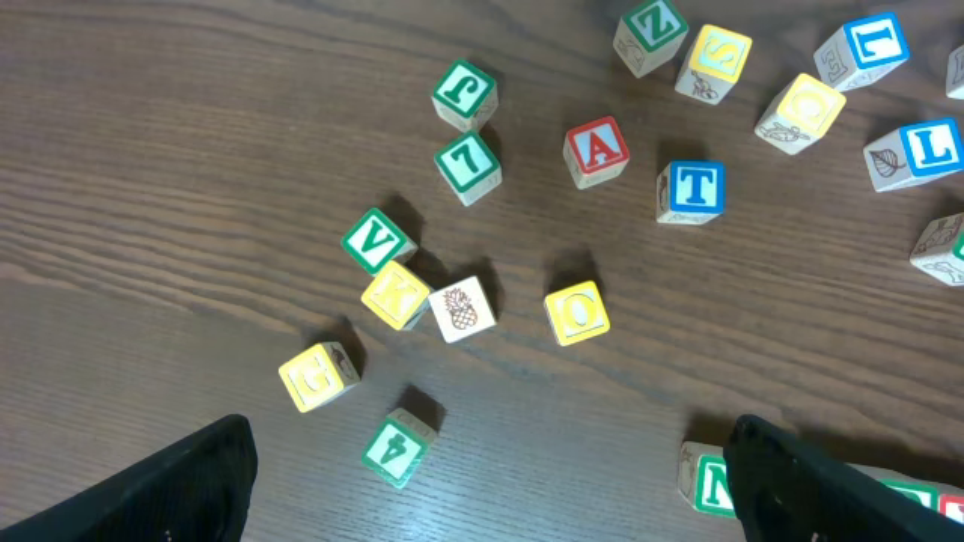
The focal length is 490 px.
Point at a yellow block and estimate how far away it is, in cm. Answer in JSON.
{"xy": [720, 45], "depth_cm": 28.6}
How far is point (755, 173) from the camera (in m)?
0.306
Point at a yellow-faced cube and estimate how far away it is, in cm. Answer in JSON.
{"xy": [574, 306], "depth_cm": 27.5}
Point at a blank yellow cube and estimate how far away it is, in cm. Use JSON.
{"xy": [320, 375], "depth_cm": 28.0}
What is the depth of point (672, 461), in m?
0.290
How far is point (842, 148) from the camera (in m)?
0.304
